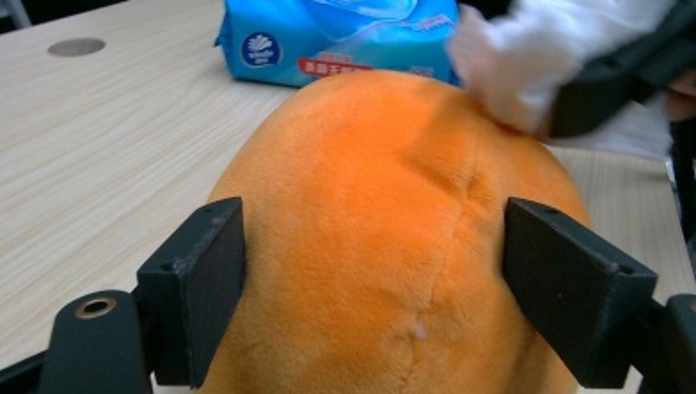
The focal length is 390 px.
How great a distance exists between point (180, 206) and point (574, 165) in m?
0.27

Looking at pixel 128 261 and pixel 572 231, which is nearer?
pixel 572 231

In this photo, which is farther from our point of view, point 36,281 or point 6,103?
point 6,103

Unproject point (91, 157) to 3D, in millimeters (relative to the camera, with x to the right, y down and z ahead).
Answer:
(-168, -26, 246)

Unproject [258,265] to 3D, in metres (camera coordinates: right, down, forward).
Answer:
(-0.020, 0.015, 0.084)

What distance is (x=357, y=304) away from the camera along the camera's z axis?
7.5cm

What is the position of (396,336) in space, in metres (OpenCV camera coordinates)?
(0.009, 0.026, 0.073)

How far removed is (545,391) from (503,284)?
0.086ft

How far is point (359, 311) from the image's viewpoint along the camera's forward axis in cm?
7.4

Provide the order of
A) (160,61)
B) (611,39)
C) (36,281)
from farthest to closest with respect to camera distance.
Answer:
1. (160,61)
2. (36,281)
3. (611,39)

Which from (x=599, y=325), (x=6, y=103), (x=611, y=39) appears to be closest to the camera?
(x=599, y=325)

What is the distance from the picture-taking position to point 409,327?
0.07 m

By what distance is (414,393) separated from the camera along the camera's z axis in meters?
0.07

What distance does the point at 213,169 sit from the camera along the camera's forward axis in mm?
245

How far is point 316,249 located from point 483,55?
2.99 inches

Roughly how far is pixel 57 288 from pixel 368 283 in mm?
171

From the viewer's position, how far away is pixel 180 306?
6.3 centimetres

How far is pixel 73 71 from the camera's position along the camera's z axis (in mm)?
332

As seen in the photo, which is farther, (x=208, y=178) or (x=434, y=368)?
(x=208, y=178)

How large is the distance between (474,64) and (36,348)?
0.646 ft

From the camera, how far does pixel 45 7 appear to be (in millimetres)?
1581

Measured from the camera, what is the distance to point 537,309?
0.08 meters

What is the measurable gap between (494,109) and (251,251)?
0.281 feet
